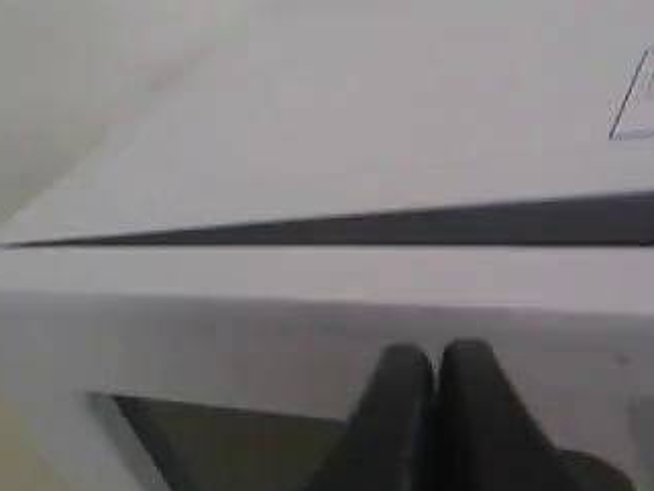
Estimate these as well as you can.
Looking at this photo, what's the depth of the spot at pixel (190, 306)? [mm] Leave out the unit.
359

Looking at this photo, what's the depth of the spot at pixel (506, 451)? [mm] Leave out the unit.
91

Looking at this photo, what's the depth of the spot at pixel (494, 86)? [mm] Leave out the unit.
399

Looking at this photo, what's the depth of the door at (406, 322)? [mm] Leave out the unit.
304

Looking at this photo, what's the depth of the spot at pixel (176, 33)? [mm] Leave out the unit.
770

